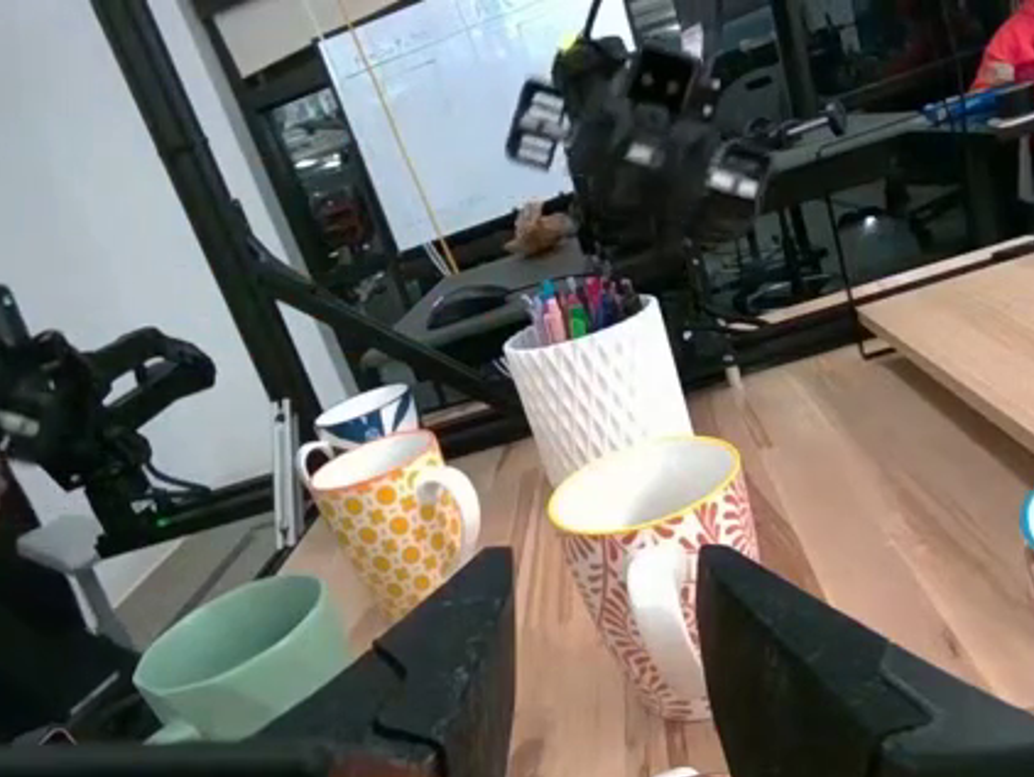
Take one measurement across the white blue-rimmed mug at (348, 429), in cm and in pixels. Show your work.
Real size ≈ 9.8 cm
Endpoints: (300, 452), (413, 399)
Size in the image = √((413 - 300)² + (452 - 399)²) = 125 px
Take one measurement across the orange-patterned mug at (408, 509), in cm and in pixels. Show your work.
Real size ≈ 8.8 cm
Endpoints: (346, 551), (462, 474)
Size in the image = √((462 - 346)² + (551 - 474)²) = 139 px
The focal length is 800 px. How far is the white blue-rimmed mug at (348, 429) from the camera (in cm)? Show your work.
Depth = focal length × real size / size in the image = 800 × 9.8 / 125 = 62.7 cm
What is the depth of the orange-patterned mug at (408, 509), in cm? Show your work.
Depth = focal length × real size / size in the image = 800 × 8.8 / 139 = 50.6 cm
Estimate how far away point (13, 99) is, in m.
2.366
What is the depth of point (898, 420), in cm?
55.4
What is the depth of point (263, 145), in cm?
343.6
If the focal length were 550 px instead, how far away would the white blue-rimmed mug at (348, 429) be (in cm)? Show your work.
Depth = focal length × real size / size in the image = 550 × 9.8 / 125 = 43.1 cm
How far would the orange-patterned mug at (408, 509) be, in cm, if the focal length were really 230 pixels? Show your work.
Depth = focal length × real size / size in the image = 230 × 8.8 / 139 = 14.6 cm
